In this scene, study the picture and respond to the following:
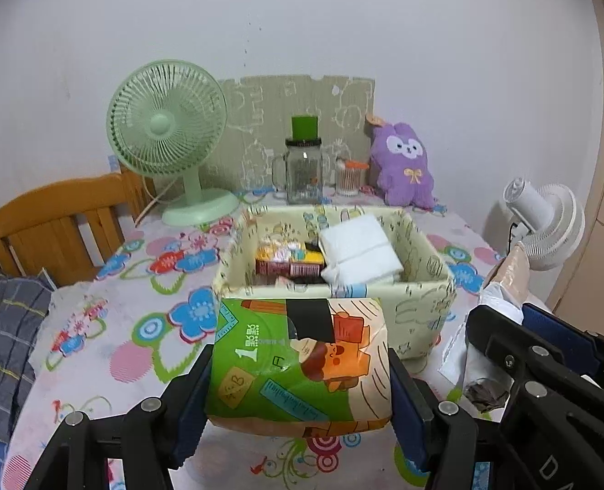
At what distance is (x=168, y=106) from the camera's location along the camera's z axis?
0.372m

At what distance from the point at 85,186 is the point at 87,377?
59.0 cm

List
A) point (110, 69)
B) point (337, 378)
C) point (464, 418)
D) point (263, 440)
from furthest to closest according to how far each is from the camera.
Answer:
point (110, 69), point (263, 440), point (337, 378), point (464, 418)

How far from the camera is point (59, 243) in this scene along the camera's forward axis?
646 millimetres

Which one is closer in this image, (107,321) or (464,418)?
(464,418)

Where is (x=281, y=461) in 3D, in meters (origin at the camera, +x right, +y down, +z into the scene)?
(-0.015, 0.164, 0.166)

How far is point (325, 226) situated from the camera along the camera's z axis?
0.332 m

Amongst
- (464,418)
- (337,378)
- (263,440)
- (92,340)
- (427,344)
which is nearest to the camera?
(464,418)

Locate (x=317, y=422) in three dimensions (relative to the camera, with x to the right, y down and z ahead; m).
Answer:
(0.006, 0.061, 0.084)

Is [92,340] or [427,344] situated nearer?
[427,344]

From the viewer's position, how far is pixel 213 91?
1.288 ft

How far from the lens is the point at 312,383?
0.091 meters

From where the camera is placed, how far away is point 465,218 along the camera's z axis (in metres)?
0.790

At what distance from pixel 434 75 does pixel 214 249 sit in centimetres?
67.5

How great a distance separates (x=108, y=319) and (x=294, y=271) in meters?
0.255

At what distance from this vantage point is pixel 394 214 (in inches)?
12.91

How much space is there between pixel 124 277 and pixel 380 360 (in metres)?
0.418

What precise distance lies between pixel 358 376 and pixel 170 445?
0.069 m

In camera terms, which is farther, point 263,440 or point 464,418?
point 263,440

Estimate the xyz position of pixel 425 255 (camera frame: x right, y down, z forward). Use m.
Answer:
(0.119, 0.008, 0.252)

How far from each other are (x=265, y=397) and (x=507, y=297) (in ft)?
0.393

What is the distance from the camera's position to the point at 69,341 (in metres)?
0.258

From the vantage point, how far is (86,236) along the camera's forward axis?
0.672 metres
